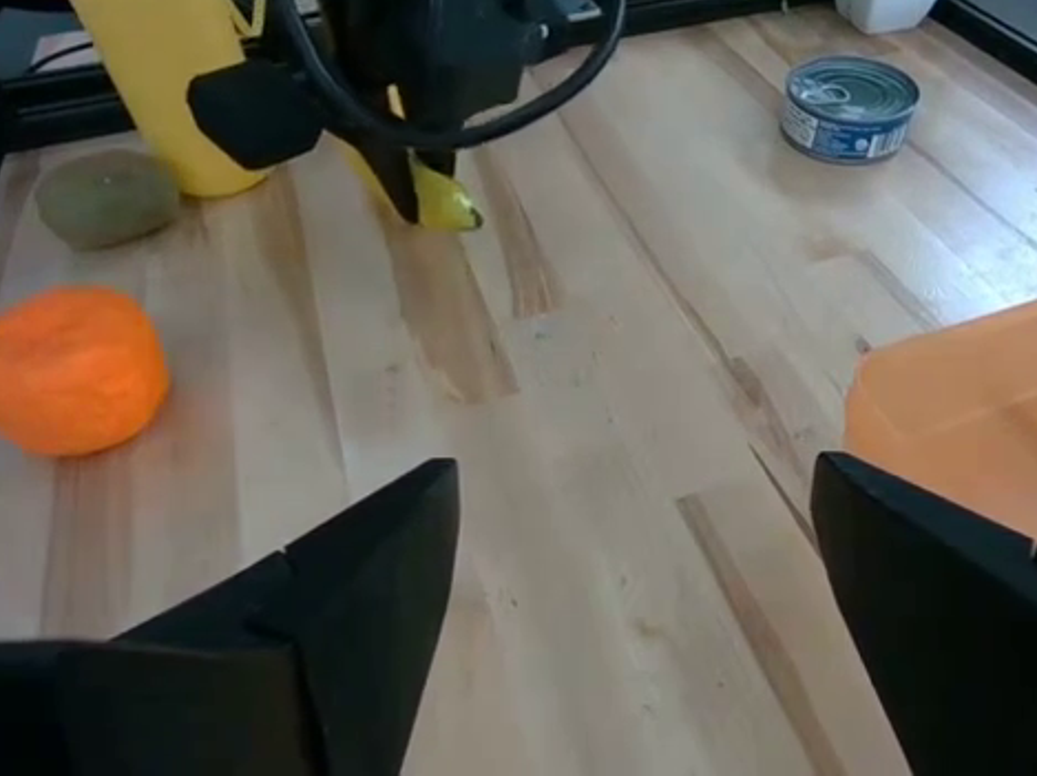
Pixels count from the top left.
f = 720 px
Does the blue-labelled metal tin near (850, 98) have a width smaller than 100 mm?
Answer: yes
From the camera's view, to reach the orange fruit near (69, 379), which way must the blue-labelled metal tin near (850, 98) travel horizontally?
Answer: left
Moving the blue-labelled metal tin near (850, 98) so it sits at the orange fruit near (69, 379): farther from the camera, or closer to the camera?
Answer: closer
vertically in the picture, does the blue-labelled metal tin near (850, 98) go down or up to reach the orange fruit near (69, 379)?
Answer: down
